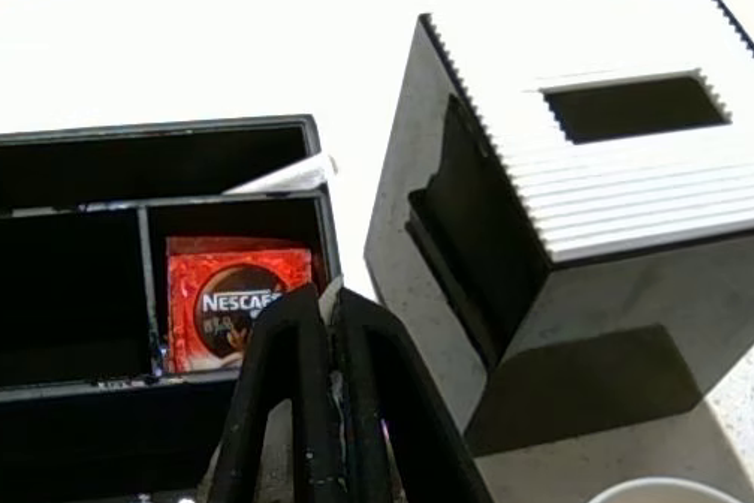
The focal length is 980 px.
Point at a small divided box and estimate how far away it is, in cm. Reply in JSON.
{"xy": [93, 422], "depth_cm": 40.6}
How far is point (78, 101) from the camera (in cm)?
55.4
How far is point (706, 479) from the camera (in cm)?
45.9
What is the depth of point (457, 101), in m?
0.371
